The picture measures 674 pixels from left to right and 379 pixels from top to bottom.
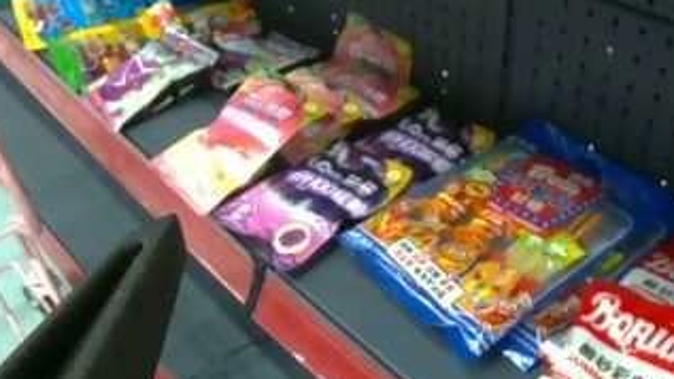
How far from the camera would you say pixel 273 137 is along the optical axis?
0.685m

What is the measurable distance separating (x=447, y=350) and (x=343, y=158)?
247 mm

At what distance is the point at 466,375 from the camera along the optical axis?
0.476m

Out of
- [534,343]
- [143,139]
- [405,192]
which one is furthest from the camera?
[143,139]

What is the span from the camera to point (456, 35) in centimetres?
71.1

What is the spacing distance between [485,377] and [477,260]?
3.56 inches

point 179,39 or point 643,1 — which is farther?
point 179,39

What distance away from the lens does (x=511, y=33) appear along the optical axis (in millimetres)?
649

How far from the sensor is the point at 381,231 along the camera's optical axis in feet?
1.830

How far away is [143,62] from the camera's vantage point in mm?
818

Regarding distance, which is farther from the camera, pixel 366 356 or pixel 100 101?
pixel 100 101

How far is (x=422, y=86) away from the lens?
0.785 m

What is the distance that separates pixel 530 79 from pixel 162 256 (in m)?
0.588

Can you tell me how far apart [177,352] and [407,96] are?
52.1cm

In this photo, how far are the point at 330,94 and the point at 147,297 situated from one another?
0.647 meters

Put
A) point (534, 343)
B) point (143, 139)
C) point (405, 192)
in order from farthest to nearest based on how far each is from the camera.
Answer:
point (143, 139)
point (405, 192)
point (534, 343)

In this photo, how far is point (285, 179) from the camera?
654 millimetres

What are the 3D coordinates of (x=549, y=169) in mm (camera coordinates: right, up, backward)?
(185, 17, -600)

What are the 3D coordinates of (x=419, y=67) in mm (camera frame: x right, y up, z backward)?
(92, 131, -774)

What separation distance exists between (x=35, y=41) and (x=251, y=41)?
264 millimetres

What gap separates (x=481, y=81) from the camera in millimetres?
706

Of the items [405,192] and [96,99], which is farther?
[96,99]

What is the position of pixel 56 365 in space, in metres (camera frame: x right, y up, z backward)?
(-0.036, -0.023, -0.092)
